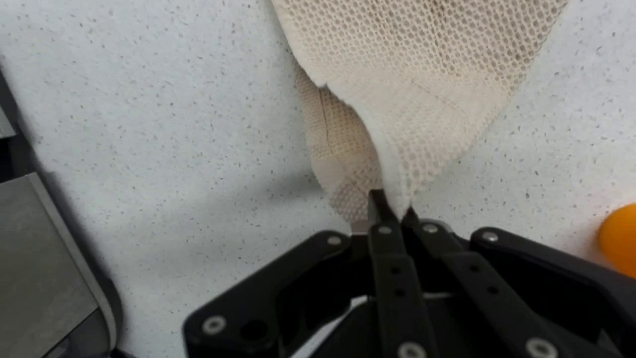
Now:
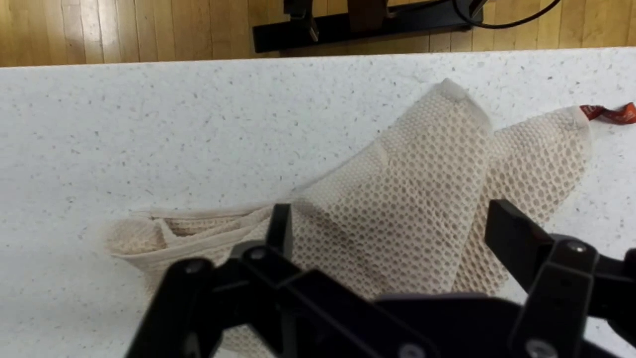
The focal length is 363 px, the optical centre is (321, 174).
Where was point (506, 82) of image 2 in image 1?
out of view
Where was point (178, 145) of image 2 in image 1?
out of view
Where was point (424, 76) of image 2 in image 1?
out of view
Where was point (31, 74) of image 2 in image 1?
out of view
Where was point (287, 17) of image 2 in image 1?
out of view
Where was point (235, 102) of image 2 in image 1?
out of view
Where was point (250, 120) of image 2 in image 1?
out of view
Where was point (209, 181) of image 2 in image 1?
out of view
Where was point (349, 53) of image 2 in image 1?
out of view
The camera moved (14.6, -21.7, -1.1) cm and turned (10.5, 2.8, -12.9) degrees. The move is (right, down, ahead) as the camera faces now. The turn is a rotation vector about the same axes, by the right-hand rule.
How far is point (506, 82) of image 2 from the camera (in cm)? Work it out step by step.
Same point in image 1: out of view, so can't triangulate
Estimated depth ≈ 22.7 cm
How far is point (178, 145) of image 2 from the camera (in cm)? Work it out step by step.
Same point in image 1: out of view, so can't triangulate
Estimated depth ≈ 25.4 cm
